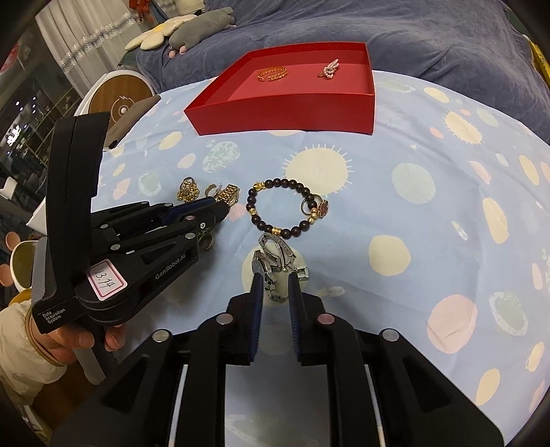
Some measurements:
1. Tell me which of the round wooden-topped stool @ x=118, y=100 and the silver watch @ x=275, y=261 sits nearer to the lens.
silver watch
2. Tell me which of the spot at x=154, y=109 and the spot at x=381, y=311 sits nearer to the lens.
spot at x=381, y=311
3. Tell me which of the spot at x=354, y=177 and the spot at x=196, y=158 sits nearer to the lens.
spot at x=354, y=177
4. Tell me which of the spot at x=182, y=263 and the spot at x=308, y=249 sits nearer to the lens.
spot at x=182, y=263
5. Camera distance of the spot at x=156, y=198? Report lengths in centimetres. Number only.
23.9
